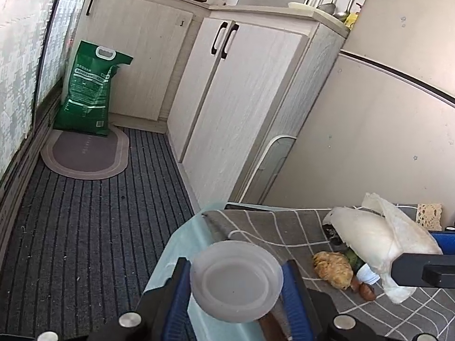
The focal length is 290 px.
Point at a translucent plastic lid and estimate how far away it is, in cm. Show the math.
Pixel: (236, 281)
Edge pixels: (237, 240), (237, 323)
Apparent size = 323 - 240 = 83 px
Physical size: about 3.5 cm
Depth = focal length * physical size / apparent size = 290 * 3.5 / 83 = 12.2 cm
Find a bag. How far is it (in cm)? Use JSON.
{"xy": [383, 239], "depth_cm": 13.7}
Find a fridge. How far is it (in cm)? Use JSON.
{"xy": [425, 94], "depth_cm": 36.8}
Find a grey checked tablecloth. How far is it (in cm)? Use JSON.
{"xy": [415, 318], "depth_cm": 21.8}
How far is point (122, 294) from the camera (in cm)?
63.1
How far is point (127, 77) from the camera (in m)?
1.25
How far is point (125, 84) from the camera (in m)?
1.27
